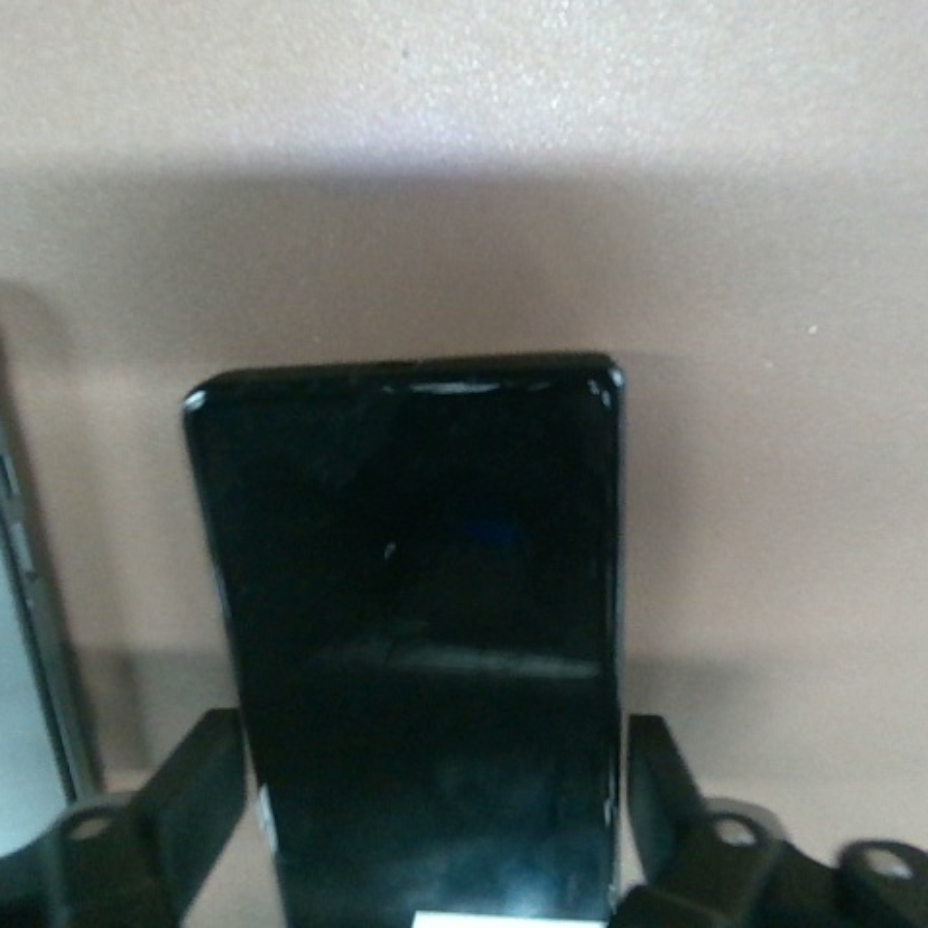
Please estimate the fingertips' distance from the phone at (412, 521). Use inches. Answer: 2.7
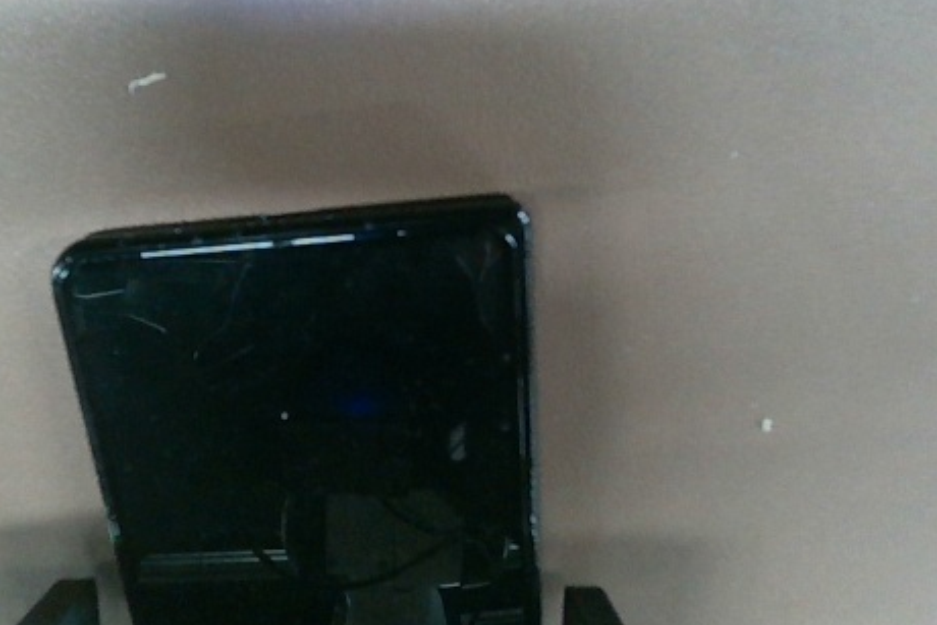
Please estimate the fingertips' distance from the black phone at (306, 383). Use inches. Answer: 2.6
